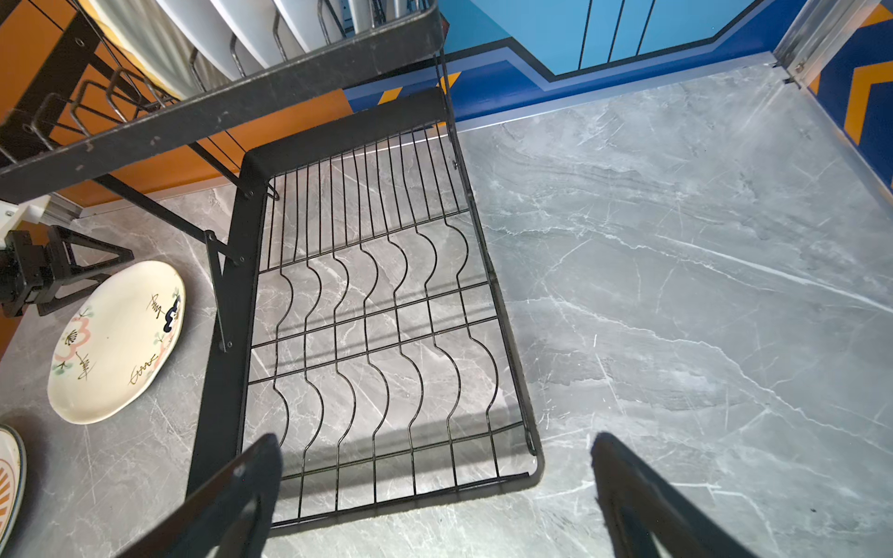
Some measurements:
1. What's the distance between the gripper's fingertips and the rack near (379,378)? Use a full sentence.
Right now, the rack near (379,378) is 0.251 m from the gripper tips.
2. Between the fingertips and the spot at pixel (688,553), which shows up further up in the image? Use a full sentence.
The fingertips are further up in the image.
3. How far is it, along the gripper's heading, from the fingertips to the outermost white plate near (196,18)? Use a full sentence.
Moving straight along its axis, the tool tip reaches the level of the outermost white plate near (196,18) after 0.105 m.
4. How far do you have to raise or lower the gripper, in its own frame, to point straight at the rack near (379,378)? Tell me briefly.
Shift 0.154 m down.
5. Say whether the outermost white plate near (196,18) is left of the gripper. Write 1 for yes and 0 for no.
1
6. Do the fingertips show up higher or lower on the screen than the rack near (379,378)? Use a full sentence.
The fingertips are lower in the frame.
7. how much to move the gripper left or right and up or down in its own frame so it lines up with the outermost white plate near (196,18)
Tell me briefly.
Move 0.106 m to the left and 0.120 m up.
